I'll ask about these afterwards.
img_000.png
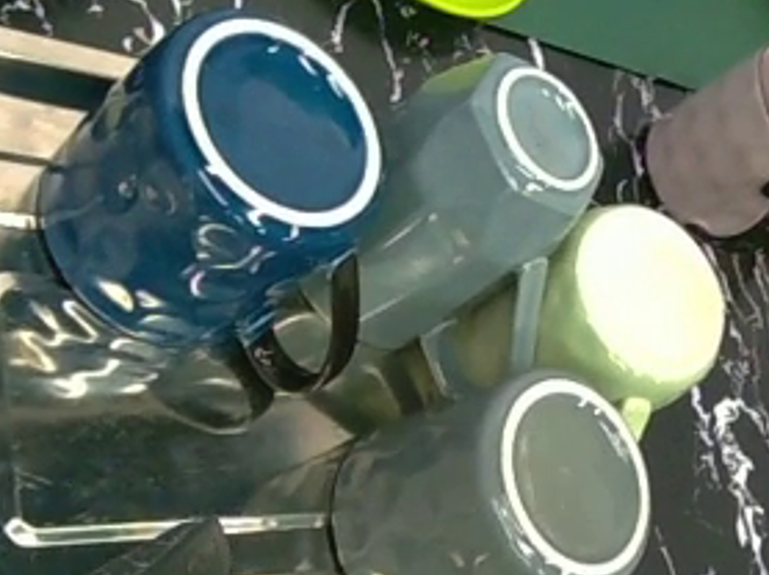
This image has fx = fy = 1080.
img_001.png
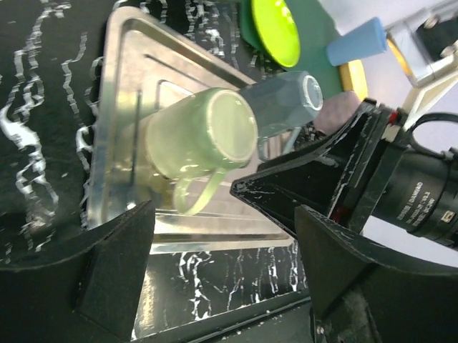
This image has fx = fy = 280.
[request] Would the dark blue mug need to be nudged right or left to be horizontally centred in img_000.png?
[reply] Right
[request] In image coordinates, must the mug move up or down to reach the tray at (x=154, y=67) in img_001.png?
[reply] Up
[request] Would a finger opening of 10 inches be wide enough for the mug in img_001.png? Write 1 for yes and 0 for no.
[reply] 1
